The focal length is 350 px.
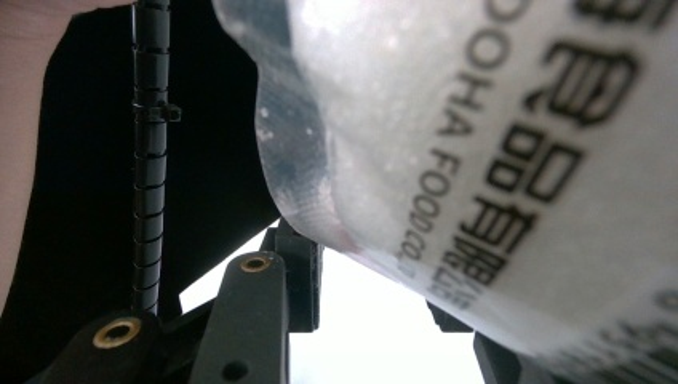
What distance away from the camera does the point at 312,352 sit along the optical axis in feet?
0.92

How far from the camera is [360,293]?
0.995 ft

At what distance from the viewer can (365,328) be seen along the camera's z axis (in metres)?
0.28

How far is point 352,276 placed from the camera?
32.1 cm
